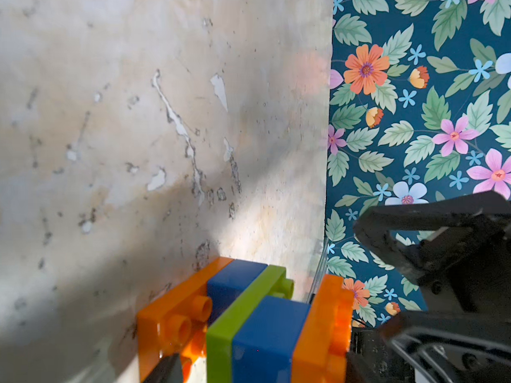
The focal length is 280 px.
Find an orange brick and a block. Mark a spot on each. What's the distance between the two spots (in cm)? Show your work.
Orange brick: at (325, 338), depth ≈ 8.9 cm
Block: at (264, 341), depth ≈ 8.5 cm
Gap across the image ≈ 2.0 cm
Depth gap = 8.9 − 8.5 = 0.4 cm
Total distance = √(gap across the image² + depth gap²) = √(2.0² + 0.4²) = 2.0 cm
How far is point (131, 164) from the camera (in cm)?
9.5
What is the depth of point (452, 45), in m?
0.53
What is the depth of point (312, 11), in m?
0.35
